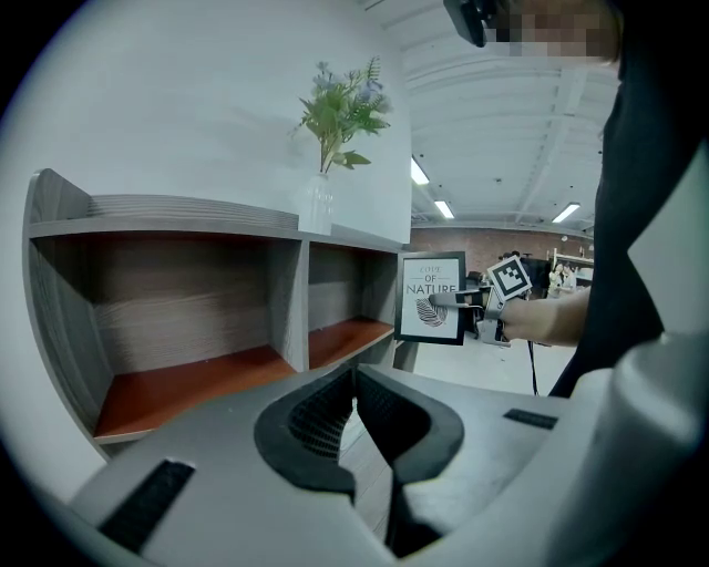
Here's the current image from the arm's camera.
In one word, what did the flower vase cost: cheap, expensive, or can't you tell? Unknown
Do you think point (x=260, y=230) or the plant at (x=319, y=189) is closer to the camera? Point (x=260, y=230)
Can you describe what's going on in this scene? A grey wooden shelf unit with reddish-brown shelf surfaces stands against a white wall, with a vase of flowers and greenery on top. To the right, a person in dark clothing uses a gripper with a black-and-white square marker on it at a framed print. Behind them is a large room with a white ceiling, strip lights and a brick wall.
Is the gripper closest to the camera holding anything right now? No, its dark jaws appear to be empty.
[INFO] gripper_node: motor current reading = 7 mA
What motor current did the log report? 7 mA
